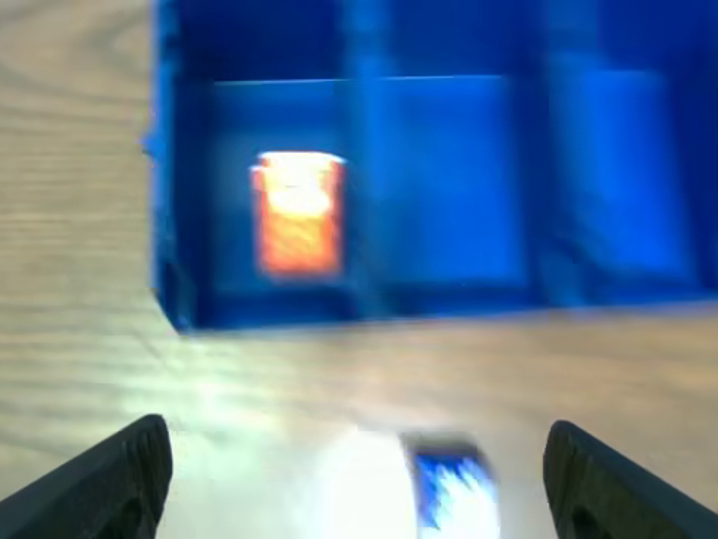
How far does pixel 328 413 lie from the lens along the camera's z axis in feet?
0.883

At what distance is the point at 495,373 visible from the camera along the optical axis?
0.917 feet

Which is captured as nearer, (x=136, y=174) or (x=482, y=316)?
(x=482, y=316)

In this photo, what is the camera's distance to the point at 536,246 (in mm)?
278

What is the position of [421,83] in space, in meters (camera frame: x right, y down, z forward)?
(0.039, -0.118, 0.308)

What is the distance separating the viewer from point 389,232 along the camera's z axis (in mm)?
287

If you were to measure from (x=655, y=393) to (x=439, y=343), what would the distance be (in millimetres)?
131

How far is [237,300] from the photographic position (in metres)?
0.273

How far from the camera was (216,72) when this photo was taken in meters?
0.286

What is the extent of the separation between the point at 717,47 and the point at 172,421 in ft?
1.147

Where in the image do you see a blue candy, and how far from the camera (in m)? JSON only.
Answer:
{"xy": [452, 482], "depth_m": 0.254}

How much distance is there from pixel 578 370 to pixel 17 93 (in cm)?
37.3

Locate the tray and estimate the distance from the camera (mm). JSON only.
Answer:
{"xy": [479, 195], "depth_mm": 298}

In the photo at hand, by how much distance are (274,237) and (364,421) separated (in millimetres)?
113

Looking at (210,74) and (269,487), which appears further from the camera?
(210,74)

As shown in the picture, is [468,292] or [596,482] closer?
[596,482]

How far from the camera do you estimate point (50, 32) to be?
11.60 inches

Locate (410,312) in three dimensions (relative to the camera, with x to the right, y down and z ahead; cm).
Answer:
(2.7, 2.2, 25.5)

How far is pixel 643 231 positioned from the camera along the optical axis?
11.66 inches
